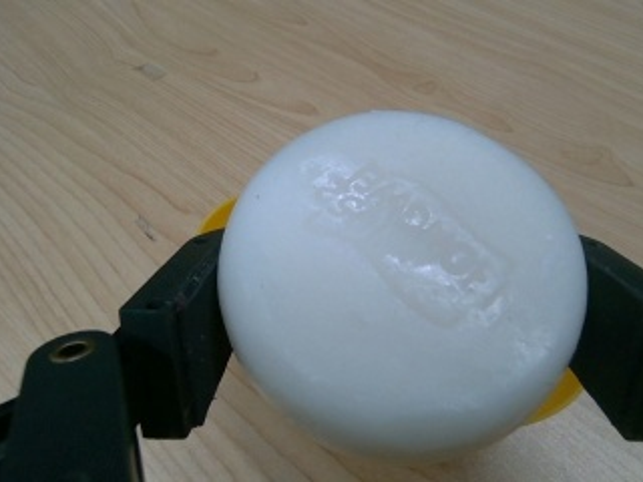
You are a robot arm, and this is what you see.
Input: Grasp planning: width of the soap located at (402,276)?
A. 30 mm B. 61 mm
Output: B. 61 mm
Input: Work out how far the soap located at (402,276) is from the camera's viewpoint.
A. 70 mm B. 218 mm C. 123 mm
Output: A. 70 mm
